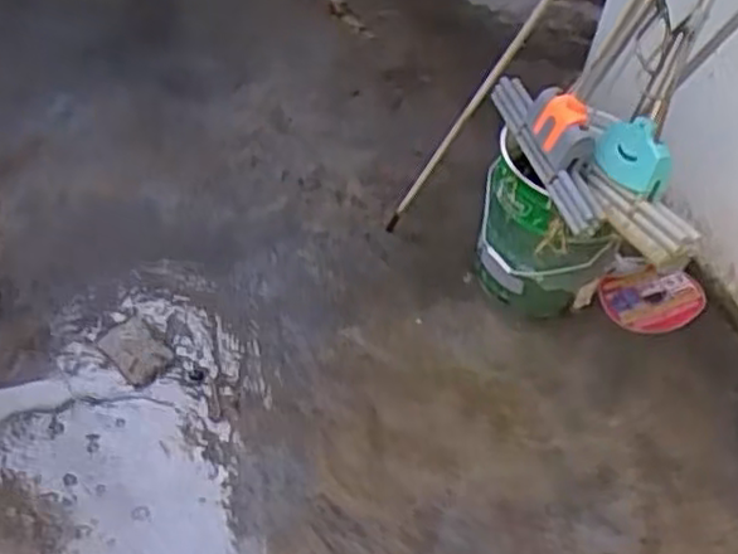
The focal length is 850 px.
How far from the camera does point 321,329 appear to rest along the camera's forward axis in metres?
1.629

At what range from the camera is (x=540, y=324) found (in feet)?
5.553

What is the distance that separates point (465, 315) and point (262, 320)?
41.5 cm

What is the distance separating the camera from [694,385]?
1.602m

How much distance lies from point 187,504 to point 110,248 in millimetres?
646

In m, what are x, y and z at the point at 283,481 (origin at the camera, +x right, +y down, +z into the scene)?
(-0.143, 0.345, 1.421)

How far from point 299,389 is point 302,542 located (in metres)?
0.266

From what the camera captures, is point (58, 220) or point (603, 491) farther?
point (58, 220)

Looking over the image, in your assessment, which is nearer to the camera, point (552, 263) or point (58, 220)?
point (552, 263)

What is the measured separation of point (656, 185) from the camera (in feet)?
4.531

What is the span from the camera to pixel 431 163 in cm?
176.4

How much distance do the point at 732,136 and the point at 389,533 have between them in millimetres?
948

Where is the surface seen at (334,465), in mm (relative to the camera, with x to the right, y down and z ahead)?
(-60, 328, 1467)

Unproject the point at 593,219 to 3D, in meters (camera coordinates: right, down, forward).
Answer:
(0.360, -0.091, 1.356)

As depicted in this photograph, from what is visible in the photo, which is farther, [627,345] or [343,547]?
[627,345]

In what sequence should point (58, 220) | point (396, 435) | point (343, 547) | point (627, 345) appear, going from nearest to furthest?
point (343, 547) < point (396, 435) < point (627, 345) < point (58, 220)

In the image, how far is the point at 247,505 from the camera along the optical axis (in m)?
1.406

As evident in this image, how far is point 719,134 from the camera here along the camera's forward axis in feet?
5.165

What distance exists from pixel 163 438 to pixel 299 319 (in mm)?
344

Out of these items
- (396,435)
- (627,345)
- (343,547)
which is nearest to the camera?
(343,547)

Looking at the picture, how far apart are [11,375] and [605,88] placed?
1.186 metres

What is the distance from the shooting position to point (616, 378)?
1614 millimetres

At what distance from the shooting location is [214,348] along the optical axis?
1.587 m
